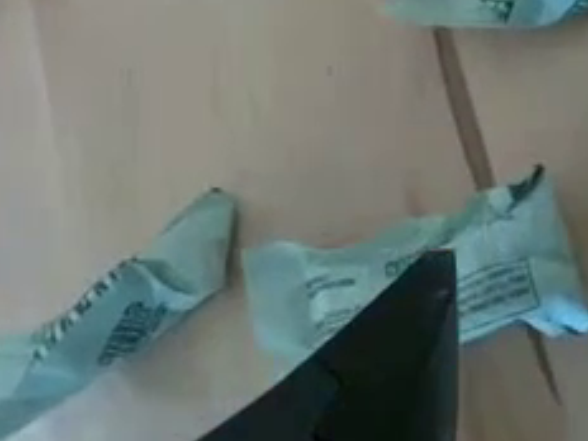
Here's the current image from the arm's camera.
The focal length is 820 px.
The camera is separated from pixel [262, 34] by 5.8 inches.
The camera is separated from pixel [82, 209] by 6.7 inches.
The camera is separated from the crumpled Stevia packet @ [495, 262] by 4.4 inches.
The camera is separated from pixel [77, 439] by 6.7 inches.
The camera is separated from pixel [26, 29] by 7.1 inches.
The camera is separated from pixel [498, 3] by 4.6 inches.
